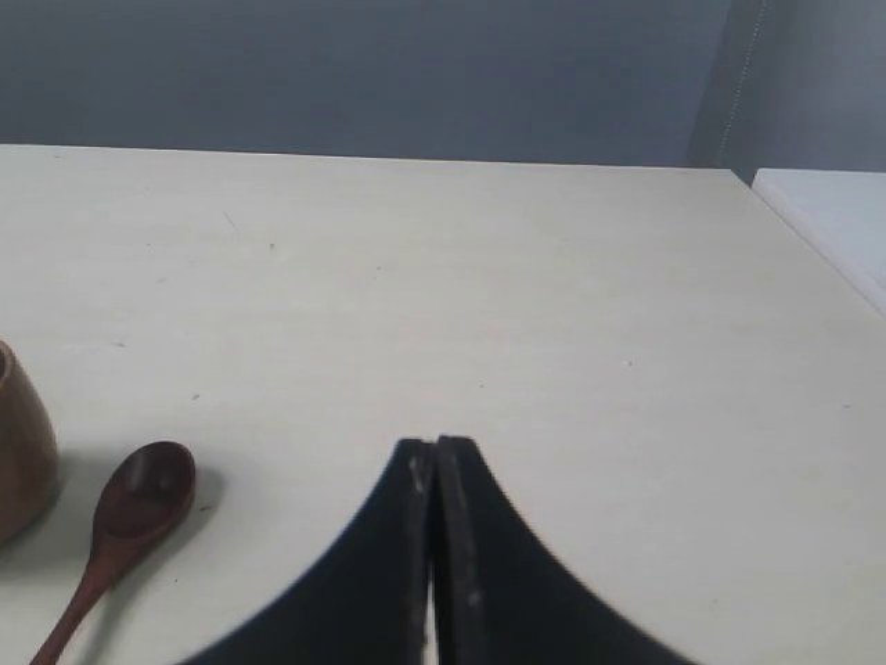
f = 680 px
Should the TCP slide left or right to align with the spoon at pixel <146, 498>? left
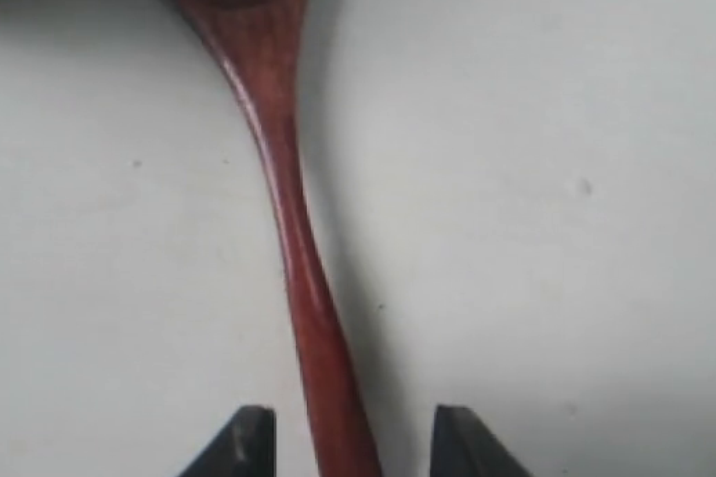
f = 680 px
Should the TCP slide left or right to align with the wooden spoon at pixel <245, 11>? left
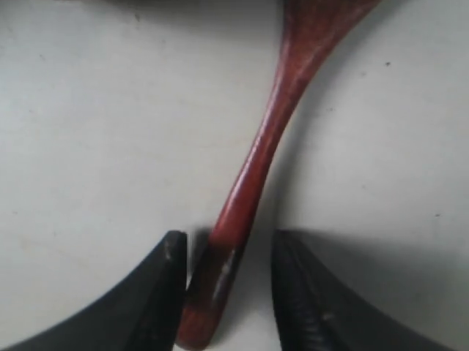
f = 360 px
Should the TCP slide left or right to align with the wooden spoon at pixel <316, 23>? right
